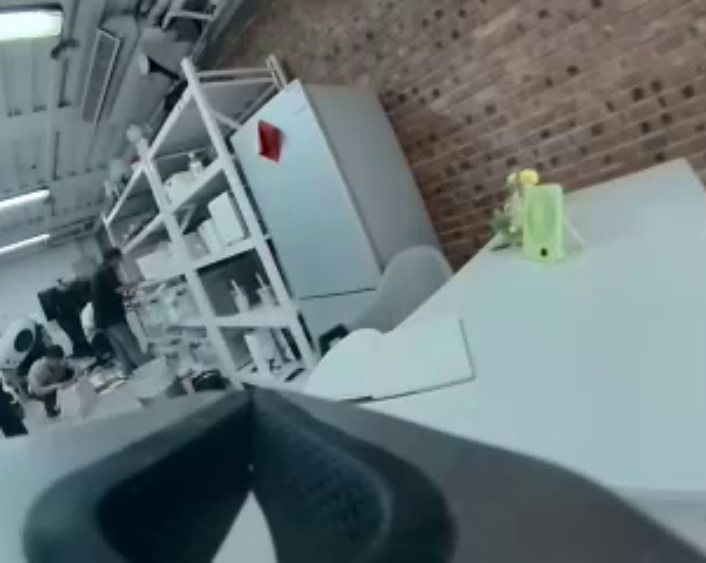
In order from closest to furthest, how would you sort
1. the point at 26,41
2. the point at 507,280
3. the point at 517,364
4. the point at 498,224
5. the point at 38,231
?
1. the point at 517,364
2. the point at 507,280
3. the point at 498,224
4. the point at 26,41
5. the point at 38,231

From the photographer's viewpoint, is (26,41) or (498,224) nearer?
(498,224)

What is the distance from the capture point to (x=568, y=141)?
131.1 centimetres

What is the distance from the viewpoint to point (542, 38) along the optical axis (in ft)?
3.868

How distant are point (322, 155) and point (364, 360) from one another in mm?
859

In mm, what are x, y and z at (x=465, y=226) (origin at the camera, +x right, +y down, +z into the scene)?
(548, -253, 1737)

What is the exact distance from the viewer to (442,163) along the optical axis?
1.664 m

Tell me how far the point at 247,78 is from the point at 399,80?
86.0cm

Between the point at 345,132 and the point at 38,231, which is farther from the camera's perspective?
the point at 38,231

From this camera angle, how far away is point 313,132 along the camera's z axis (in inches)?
49.42

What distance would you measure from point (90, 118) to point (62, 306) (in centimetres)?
357.4

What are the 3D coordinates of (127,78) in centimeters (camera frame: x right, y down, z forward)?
(-168.4, -154.7, 206.1)

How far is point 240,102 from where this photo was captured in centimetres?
191.3

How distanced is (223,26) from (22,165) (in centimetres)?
316.7

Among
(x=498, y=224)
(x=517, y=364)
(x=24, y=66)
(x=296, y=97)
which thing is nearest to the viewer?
(x=517, y=364)

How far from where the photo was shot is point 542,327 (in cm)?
56.2

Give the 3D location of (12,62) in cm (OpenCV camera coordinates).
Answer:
(-241.9, -154.8, 148.7)

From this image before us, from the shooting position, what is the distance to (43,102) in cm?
210.9

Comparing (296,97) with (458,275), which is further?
(296,97)

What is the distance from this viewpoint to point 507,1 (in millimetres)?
1169

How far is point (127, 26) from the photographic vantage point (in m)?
1.677

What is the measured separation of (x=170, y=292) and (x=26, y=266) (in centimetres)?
381.0

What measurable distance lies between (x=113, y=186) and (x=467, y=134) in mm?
3321
